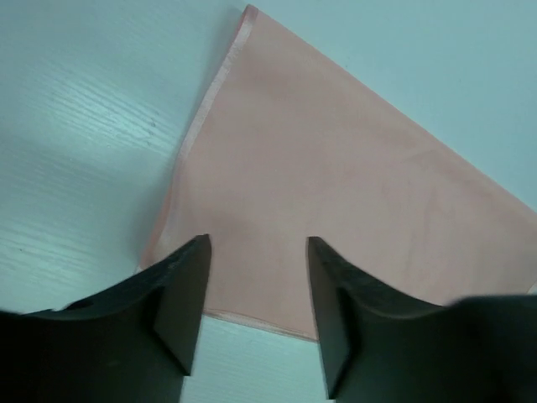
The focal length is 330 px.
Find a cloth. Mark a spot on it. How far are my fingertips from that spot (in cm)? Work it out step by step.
Where the fingertips would meet: at (257, 242), depth ≈ 14.9 cm
Cloth: at (294, 154), depth ≈ 28.5 cm
Forward = object depth - fingertip depth = 28.5 - 14.9 = 13.6 cm
Right of the fingertips ≈ 2.6 cm
Down from the fingertips ≈ -6.1 cm
Total distance = √(forward² + right² + down²) = √(13.6² + 2.6² + (-6.1)²) = 15.1 cm
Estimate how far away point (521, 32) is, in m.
0.366
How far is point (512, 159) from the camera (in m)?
0.393
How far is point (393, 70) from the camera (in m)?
0.310
